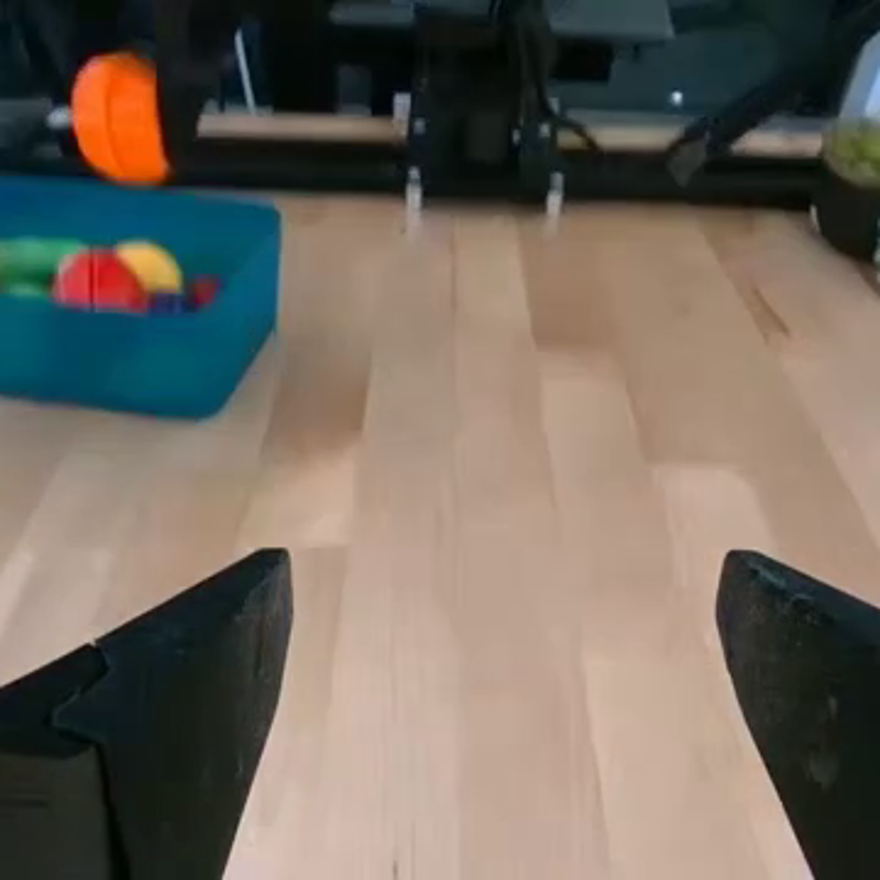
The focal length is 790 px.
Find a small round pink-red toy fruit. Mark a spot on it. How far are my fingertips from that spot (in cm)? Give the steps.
Where the fingertips would meet: at (510, 586), depth ≈ 11.0 cm
Small round pink-red toy fruit: at (96, 282), depth ≈ 36.8 cm
Ahead = object depth − fingertip depth = 36.8 − 11.0 = 25.8 cm
Right of the fingertips ≈ -16.9 cm
Down from the fingertips ≈ -9.6 cm
Straight-line distance = √(ahead² + right² + down²) = √(25.8² + (-16.9)² + (-9.6)²) = 32.3 cm
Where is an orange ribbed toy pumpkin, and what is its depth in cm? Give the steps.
Location: (113, 89)
Opposite edges: (107, 54), (127, 182)
Size in pixels = √((127 − 107)² + (182 − 54)²) = 130 px
True size ≈ 5.5 cm
Depth = focal length × true size ÷ size in pixels = 790 × 5.5 ÷ 130 = 33.4 cm
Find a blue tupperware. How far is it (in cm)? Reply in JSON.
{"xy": [155, 365], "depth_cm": 37.1}
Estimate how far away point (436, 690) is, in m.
0.285
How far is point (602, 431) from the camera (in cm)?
40.1
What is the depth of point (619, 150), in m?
0.632
